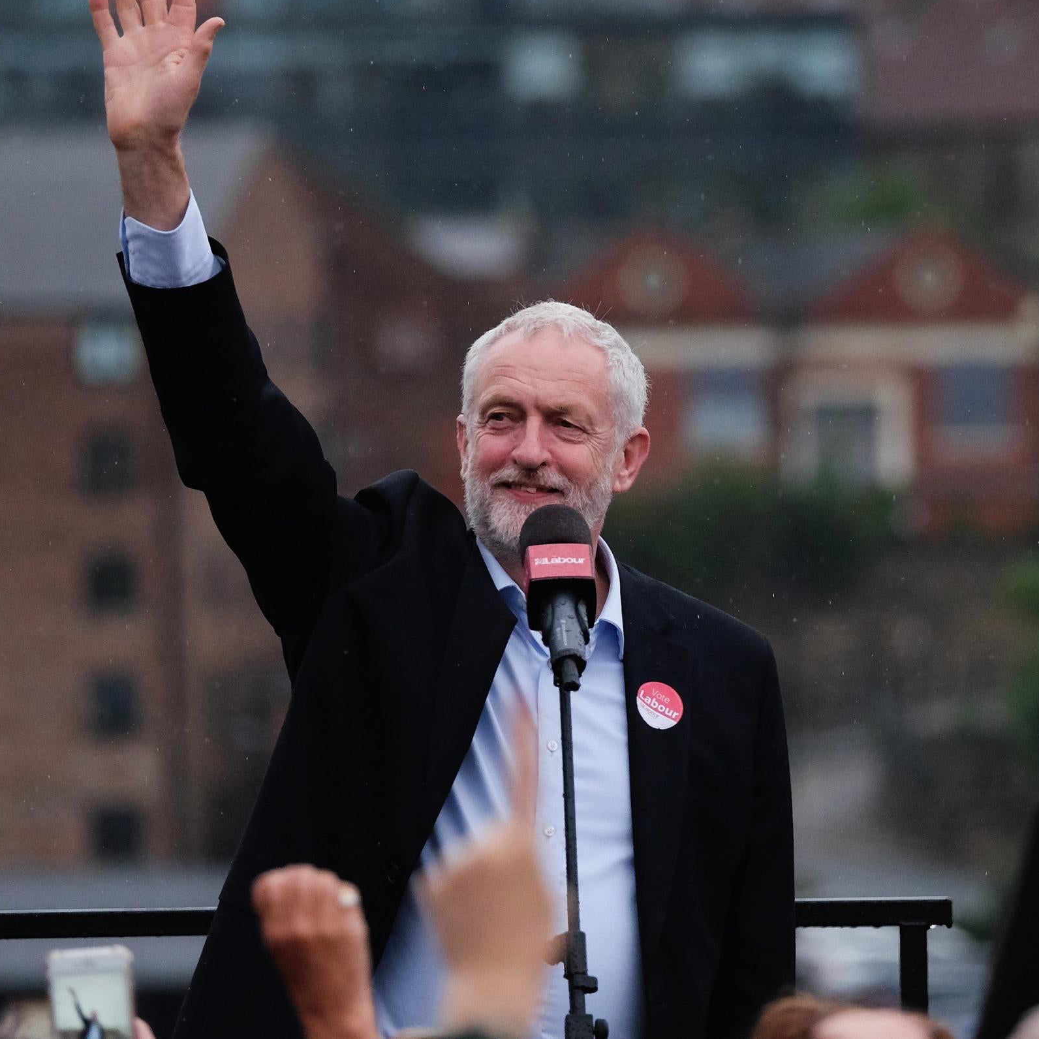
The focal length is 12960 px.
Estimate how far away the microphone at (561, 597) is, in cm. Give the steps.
Opposite edges: (552, 504), (569, 690)
Actual size across the view ≈ 16.8 cm
Apparent size = √((569 - 552)² + (690 - 504)²) = 187 px
Depth = focal length × actual size / apparent size = 12960 × 16.8 / 187 = 1164.3 cm
